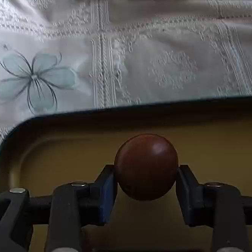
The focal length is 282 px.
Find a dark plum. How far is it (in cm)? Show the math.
Position in the image: (146, 171)
Endpoints: (146, 133), (146, 201)
Apparent size = 201 - 133 = 68 px
True size ≈ 3.5 cm
Distance = focal length · true size / apparent size = 282 · 3.5 / 68 = 14.5 cm
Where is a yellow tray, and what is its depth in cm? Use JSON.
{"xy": [221, 132], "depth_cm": 22.4}
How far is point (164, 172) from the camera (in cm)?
13.7
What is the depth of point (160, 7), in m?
0.300
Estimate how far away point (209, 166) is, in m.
0.213
